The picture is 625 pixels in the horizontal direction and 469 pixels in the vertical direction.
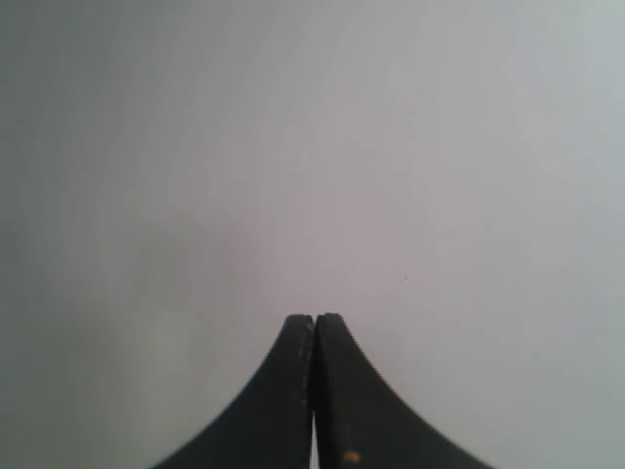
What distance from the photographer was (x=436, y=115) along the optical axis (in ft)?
1.248

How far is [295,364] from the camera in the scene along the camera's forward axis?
3.54 inches

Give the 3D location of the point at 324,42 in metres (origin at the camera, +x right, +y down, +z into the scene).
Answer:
(0.011, -0.139, 0.385)

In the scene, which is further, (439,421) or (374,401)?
(439,421)

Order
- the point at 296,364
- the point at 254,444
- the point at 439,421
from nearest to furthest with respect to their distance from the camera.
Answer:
the point at 254,444, the point at 296,364, the point at 439,421

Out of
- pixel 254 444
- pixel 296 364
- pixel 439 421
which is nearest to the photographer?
pixel 254 444

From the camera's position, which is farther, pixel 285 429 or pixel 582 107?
pixel 582 107

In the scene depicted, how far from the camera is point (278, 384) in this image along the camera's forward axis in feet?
0.273

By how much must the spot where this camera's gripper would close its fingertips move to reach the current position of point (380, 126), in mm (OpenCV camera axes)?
(53, -106, 262)

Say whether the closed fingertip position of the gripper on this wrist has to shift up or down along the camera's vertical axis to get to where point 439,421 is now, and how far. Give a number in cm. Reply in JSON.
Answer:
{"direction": "down", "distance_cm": 11.9}

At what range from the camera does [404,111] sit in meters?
0.382

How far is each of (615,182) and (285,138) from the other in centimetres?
25.1

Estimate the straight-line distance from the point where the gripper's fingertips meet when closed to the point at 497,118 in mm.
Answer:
315

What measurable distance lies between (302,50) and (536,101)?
18.7cm

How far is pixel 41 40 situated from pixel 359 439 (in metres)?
0.446

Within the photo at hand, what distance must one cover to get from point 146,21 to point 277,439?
0.403 metres

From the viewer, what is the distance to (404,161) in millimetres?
379

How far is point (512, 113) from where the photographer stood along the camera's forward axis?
37.7 centimetres

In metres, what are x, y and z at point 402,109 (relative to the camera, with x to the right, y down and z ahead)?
(0.072, -0.085, 0.382)

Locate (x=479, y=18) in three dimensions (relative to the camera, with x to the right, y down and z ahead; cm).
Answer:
(13.2, -15.6, 38.0)

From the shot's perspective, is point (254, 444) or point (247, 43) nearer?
point (254, 444)

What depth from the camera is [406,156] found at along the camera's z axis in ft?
1.244

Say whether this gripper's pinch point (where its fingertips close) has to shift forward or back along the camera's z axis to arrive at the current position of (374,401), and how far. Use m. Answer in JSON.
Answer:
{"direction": "back", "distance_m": 0.042}

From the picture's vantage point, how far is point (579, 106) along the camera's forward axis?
14.67 inches

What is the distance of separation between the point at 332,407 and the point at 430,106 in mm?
338

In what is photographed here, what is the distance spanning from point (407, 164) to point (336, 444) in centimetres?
32.8

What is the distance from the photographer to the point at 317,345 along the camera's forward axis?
0.099m
